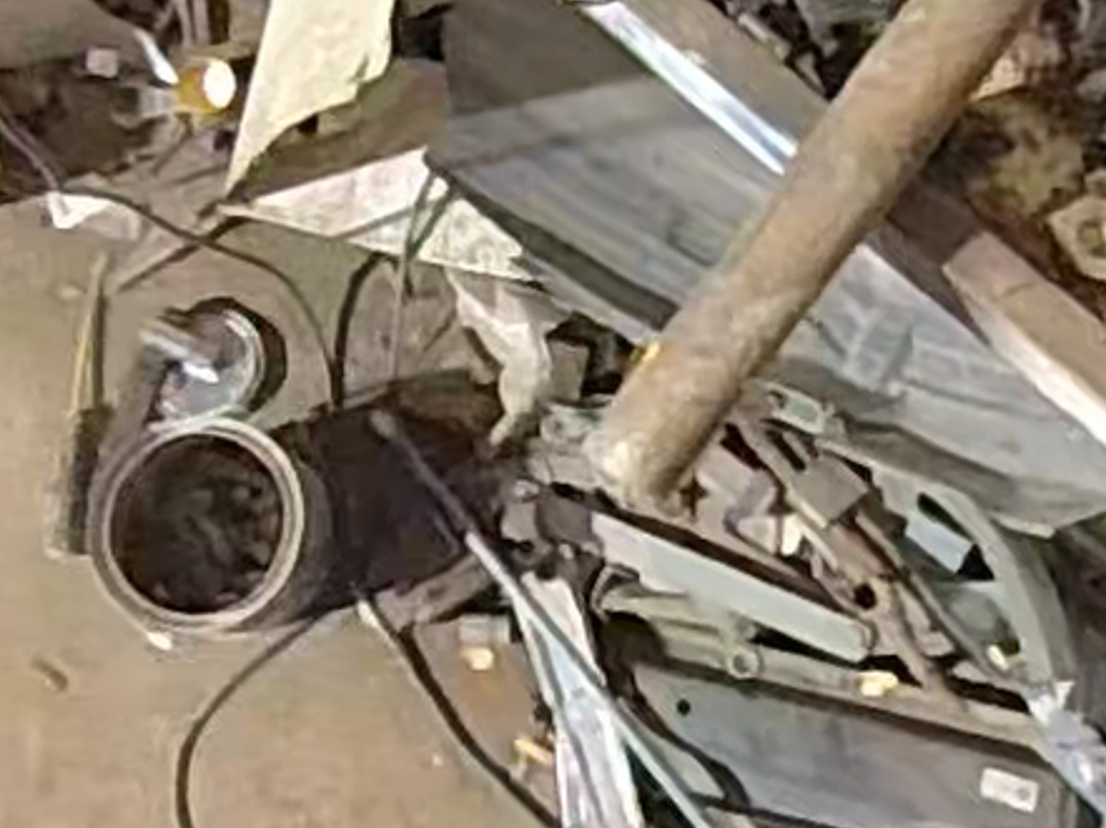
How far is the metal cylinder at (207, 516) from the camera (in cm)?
132.9
